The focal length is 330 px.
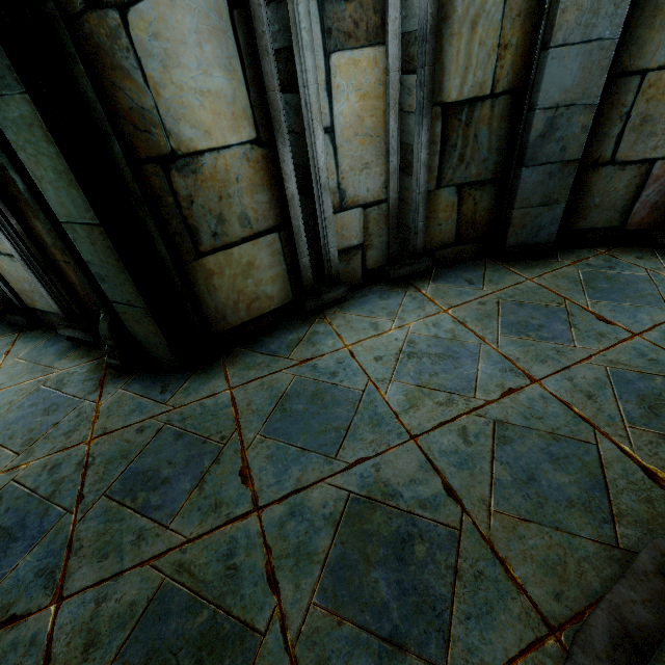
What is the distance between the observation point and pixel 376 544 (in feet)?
5.08

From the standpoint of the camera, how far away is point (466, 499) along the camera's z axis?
1661 mm

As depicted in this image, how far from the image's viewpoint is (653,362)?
7.20 feet

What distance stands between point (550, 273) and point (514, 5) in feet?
6.75

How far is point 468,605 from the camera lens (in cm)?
135

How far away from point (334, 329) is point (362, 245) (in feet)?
2.74

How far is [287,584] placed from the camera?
4.82ft

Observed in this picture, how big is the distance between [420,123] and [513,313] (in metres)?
1.69

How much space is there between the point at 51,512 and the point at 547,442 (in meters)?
2.78

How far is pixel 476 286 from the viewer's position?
3113 mm

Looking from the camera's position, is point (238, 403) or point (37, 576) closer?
point (37, 576)

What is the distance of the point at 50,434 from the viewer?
2291 mm

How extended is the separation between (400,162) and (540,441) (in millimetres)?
2474

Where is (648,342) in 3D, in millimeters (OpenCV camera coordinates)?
(2217, 69, 2330)

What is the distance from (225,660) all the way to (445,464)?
128 centimetres

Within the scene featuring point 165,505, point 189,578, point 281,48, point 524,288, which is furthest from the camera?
point 524,288

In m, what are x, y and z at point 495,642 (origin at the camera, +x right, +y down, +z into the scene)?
(0.61, 1.17, 1.25)

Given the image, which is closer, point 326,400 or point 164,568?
point 164,568

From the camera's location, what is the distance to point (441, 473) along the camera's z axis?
178 centimetres

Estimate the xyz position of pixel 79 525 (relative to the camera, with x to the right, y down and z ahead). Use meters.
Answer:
(-1.35, 1.03, 1.78)

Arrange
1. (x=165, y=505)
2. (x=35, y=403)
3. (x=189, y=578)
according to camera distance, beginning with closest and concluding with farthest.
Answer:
(x=189, y=578)
(x=165, y=505)
(x=35, y=403)

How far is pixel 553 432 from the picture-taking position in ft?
6.18
